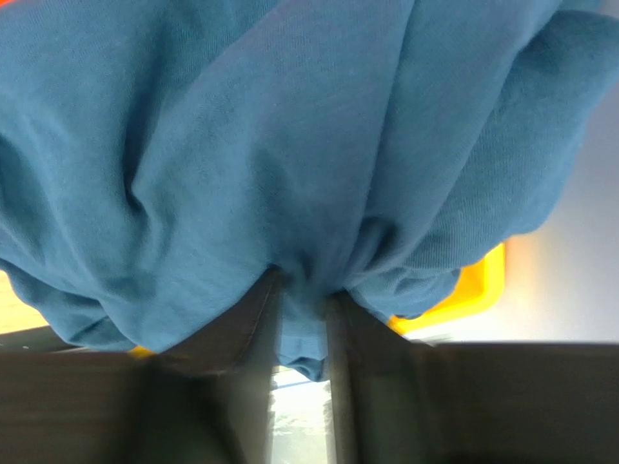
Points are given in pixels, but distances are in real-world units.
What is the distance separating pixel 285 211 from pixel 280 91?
1.30 inches

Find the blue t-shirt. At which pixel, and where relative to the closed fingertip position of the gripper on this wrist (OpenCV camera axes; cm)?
[262, 145], offset (-0.8, -3.8, -4.5)

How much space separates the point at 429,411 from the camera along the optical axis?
3.8cm

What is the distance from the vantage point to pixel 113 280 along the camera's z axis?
0.15 meters

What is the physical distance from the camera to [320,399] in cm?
37.4

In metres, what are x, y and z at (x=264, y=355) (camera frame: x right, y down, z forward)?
(-0.011, 0.031, 0.104)

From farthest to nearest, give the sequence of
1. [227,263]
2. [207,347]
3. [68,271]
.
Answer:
[68,271], [227,263], [207,347]

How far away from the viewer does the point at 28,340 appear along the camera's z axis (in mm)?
306

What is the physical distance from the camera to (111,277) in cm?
15.2

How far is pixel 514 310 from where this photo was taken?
0.30m

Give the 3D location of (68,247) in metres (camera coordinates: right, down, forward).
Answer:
(-0.086, 0.005, 0.145)

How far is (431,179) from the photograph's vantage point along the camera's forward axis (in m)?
0.10

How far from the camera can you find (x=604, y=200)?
244mm

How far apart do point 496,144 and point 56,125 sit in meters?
0.12

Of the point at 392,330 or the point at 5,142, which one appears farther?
the point at 5,142

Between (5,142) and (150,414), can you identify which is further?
(5,142)

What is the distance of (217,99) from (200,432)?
0.08 metres

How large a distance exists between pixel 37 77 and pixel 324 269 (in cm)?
9.2
